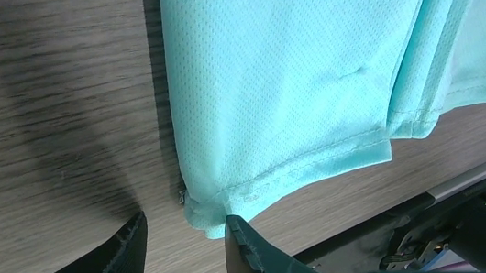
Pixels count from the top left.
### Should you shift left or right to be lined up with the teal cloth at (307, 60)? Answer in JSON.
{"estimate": "right"}

